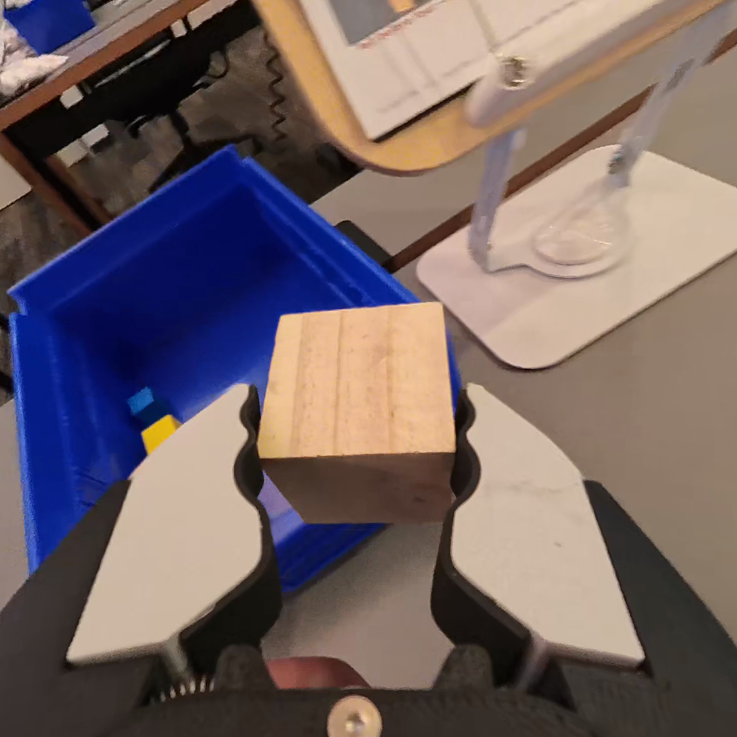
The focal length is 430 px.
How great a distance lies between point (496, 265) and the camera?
380 millimetres

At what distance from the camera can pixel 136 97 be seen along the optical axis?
4.477 ft

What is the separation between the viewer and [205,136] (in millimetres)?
2888

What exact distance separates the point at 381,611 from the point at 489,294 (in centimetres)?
25.6

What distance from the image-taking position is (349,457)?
104 millimetres

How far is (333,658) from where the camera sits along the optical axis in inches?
8.66

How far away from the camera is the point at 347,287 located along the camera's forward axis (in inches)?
11.11

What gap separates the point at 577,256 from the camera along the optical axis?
1.165 feet

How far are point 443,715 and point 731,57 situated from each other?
63.0 cm

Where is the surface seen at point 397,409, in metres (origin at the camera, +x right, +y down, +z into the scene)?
(0.007, 0.011, 0.109)

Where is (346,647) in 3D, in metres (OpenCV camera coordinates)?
(-0.013, 0.167, 0.239)

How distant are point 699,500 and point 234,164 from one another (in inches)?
15.81

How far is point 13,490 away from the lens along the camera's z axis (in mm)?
398

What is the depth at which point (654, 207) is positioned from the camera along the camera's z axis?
0.373 metres

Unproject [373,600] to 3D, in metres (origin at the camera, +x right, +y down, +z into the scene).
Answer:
(0.003, 0.144, 0.252)
